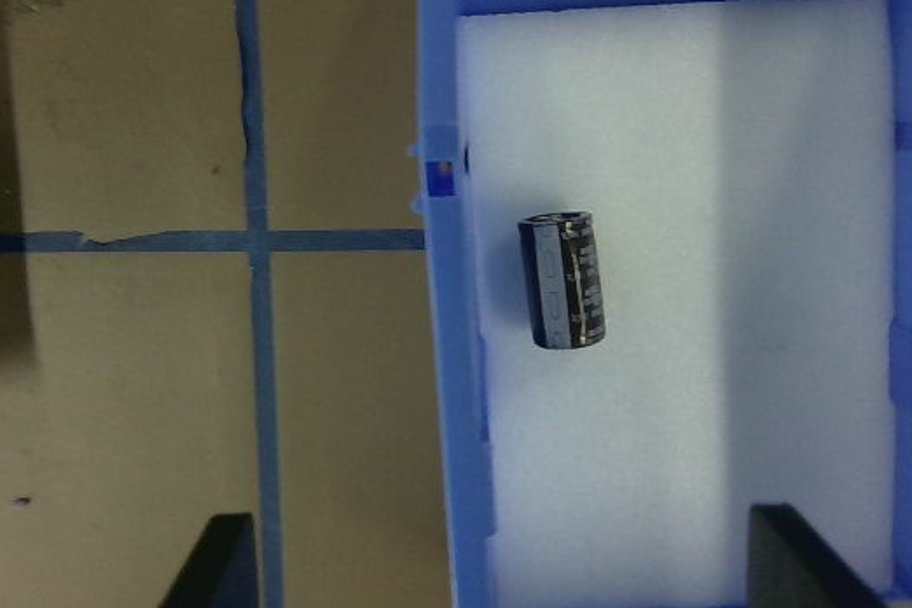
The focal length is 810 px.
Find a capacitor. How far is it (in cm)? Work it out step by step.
Location: (558, 240)
Endpoints: (554, 214), (571, 349)
Size in the image = sqrt((571 - 554)^2 + (349 - 214)^2) = 136 px
Physical size: about 5.8 cm
Distance = focal length * physical size / size in the image = 810 * 5.8 / 136 = 34.5 cm
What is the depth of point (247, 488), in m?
0.391
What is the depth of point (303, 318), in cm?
37.9
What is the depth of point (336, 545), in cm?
39.3
